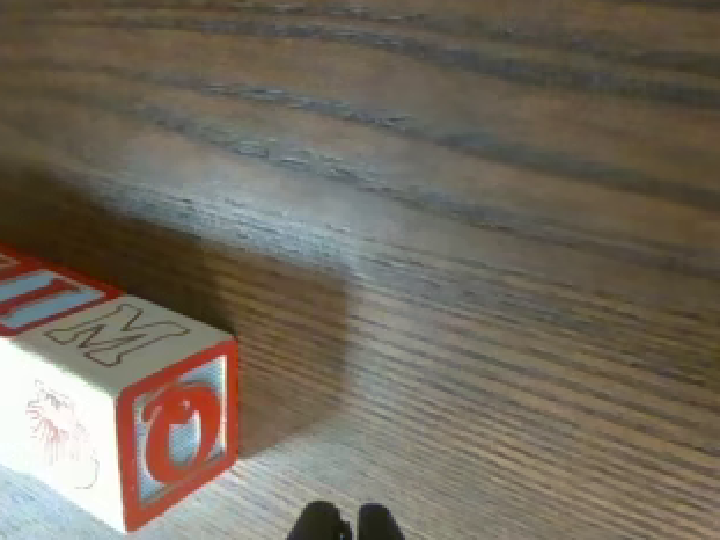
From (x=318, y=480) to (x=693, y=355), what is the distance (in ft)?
0.24

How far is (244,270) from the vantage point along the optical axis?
0.14 metres

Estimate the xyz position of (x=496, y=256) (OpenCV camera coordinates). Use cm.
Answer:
(2.0, -0.2, 11.0)

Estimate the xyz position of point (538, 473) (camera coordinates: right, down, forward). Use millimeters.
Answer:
(27, 31, 116)

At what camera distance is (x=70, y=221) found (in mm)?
167

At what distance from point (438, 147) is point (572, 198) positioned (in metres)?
0.02

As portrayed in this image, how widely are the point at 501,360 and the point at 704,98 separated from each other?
0.152 feet

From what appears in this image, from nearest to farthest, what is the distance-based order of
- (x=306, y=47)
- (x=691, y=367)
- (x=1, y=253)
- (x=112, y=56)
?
(x=691, y=367) < (x=306, y=47) < (x=112, y=56) < (x=1, y=253)

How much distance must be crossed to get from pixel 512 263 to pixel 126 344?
7.3 cm

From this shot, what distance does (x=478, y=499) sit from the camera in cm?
12.4

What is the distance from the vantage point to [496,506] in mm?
122

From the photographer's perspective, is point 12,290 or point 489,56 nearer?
point 489,56

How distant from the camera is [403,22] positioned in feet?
0.36

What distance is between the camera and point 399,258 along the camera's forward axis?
0.12m

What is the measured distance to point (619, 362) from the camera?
104 millimetres

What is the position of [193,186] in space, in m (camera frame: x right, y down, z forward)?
(-0.032, -0.016, 0.142)

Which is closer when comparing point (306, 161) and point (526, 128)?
point (526, 128)

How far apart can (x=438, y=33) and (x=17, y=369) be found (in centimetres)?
9.6

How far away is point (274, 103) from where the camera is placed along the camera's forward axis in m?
0.13

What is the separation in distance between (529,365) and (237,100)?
0.07 metres

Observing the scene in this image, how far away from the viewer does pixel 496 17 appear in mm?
101

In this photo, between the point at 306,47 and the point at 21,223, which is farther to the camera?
the point at 21,223

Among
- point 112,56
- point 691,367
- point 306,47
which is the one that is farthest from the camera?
point 112,56
